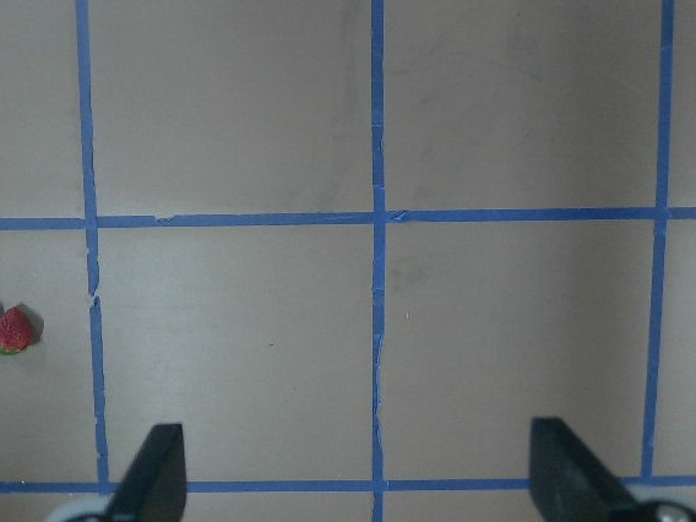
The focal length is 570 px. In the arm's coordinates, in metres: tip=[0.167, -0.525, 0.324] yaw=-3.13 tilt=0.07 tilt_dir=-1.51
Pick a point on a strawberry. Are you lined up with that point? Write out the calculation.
Strawberry: pixel (10, 335)
Where the gripper would land: (330, 284)
Offset right in the image ~ -0.263 m
Offset up in the image ~ -0.033 m
Image right, in the arm's axes = (cos(yaw), sin(yaw)) = (cos(-3.13), sin(-3.13)) = (-1.000, -0.012)
Image up, in the arm's axes = (-sin(yaw), cos(yaw)) = (0.012, -1.000)
Move = offset right * image right + offset up * image up = -0.263 * (-1.000, -0.012) + (-0.033) * (0.012, -1.000) = (0.263, 0.036) m
New position = tip + move = (0.167, -0.525) + (0.263, 0.036) = (0.430, -0.489) m
Length of the move = sqrt(0.263**2 + 0.036**2) = 0.265 m
Lined up (within 0.02 m)? 0.265 >= 0.02, so no
